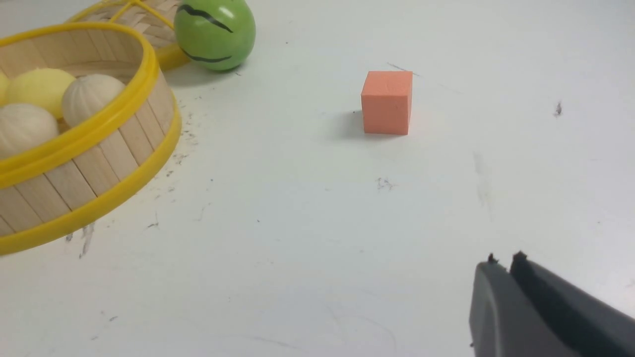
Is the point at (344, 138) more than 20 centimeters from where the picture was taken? yes
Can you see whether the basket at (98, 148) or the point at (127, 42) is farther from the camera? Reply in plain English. The farther one is the point at (127, 42).
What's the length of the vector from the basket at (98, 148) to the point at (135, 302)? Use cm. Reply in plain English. 11.0 centimeters or so.
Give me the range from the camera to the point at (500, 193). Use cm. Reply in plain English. 29.3 centimeters, roughly.
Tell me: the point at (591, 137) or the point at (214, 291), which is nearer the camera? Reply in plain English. It's the point at (214, 291).
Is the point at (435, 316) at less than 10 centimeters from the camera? no
